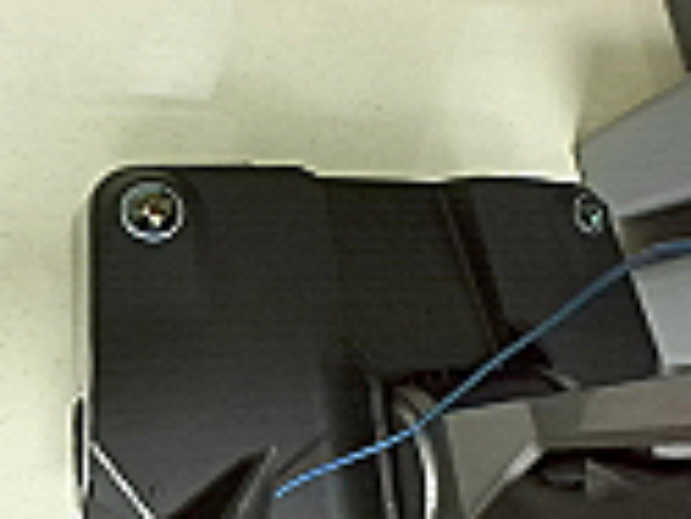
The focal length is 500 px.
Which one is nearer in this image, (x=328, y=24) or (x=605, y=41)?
(x=328, y=24)

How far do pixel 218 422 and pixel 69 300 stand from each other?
1.203 ft

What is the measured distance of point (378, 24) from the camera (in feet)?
3.259

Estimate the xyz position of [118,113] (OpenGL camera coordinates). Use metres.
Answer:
(-0.340, 0.220, -0.755)

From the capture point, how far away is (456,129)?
100.4 centimetres

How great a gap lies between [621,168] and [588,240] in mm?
474

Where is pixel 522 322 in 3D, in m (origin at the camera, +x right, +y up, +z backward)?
(0.198, -0.071, -0.561)

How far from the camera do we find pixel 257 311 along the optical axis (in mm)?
462

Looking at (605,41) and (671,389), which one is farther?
(605,41)

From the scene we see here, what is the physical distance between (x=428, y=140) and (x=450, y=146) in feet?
0.162

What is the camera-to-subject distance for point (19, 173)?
2.253ft

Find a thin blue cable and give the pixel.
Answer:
(544, 328)

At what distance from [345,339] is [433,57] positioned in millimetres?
761

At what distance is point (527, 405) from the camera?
12.46 inches

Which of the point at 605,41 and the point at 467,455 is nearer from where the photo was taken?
the point at 467,455

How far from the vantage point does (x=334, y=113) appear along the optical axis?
0.905 meters

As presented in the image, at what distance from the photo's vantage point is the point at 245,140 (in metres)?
0.826

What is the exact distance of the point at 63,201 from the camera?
2.285 feet
